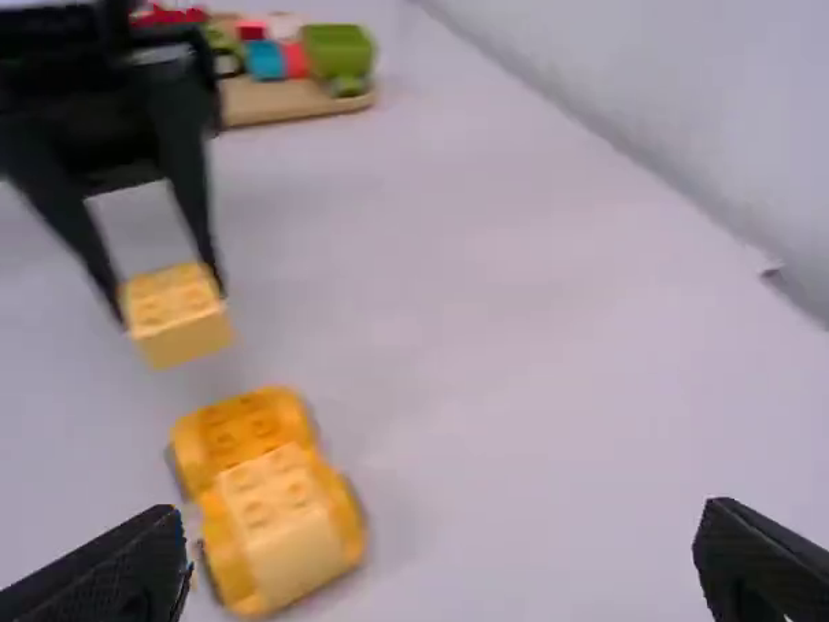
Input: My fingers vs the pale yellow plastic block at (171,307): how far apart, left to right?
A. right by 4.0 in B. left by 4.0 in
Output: B
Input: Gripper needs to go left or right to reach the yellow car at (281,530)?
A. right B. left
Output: B
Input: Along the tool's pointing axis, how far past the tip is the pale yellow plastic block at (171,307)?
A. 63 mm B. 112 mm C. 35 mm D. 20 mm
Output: B
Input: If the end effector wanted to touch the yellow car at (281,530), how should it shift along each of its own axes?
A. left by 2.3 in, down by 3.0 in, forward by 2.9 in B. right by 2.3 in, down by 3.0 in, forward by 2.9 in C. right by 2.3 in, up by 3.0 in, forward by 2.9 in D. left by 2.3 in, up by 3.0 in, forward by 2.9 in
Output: A
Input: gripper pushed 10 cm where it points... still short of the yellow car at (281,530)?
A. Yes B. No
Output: B
